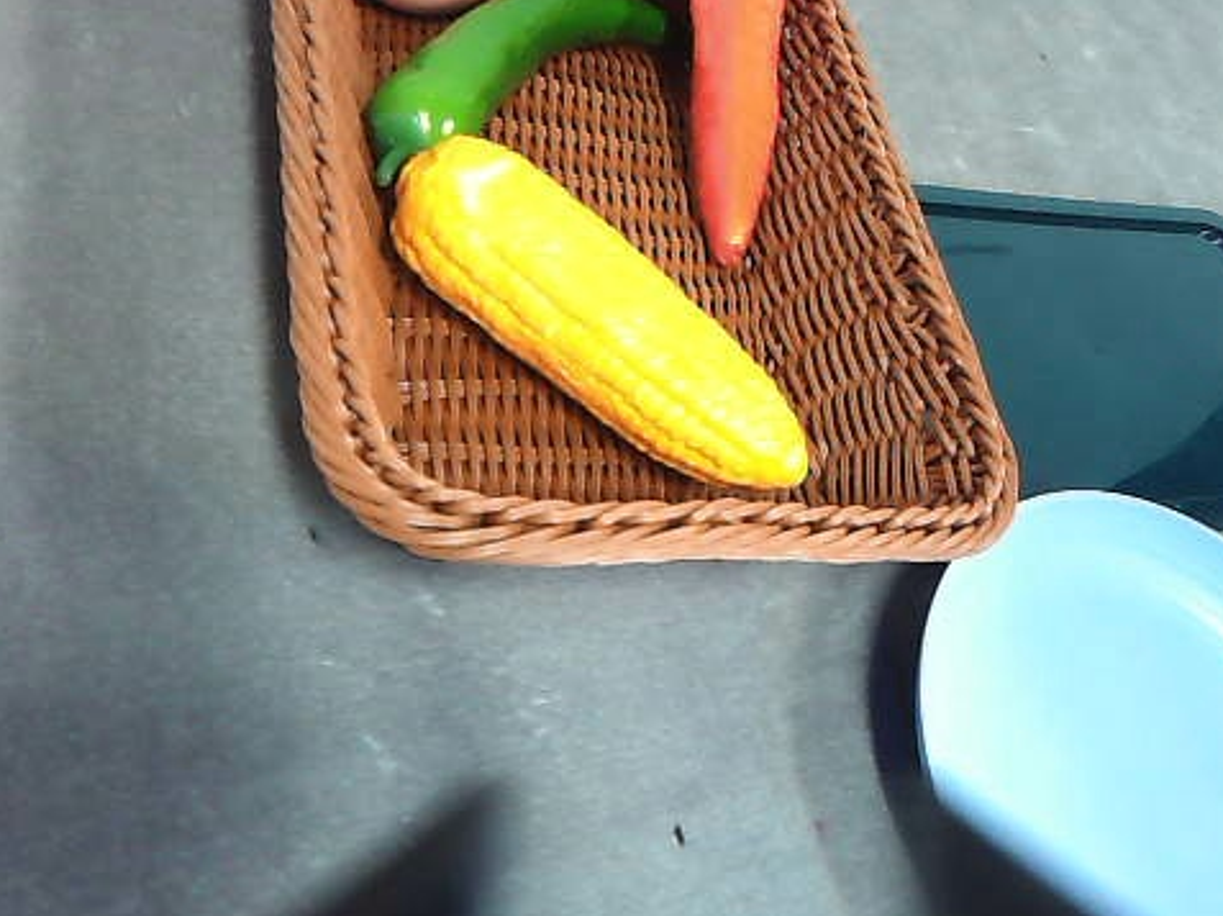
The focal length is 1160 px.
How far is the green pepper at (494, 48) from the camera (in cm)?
36.6
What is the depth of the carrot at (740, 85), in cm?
40.0
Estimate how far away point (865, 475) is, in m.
0.360
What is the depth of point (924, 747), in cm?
33.1
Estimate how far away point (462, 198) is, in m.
0.315
